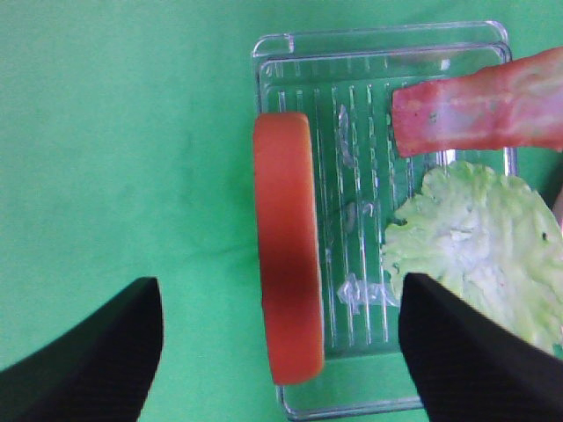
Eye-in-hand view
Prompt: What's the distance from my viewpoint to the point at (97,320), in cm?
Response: 9.2

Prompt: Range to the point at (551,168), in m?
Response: 0.281

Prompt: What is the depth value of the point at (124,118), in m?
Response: 0.261

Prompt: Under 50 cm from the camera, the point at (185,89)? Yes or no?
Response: Yes.

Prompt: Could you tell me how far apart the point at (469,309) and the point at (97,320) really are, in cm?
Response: 8.0

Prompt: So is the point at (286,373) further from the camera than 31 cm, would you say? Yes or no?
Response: No.

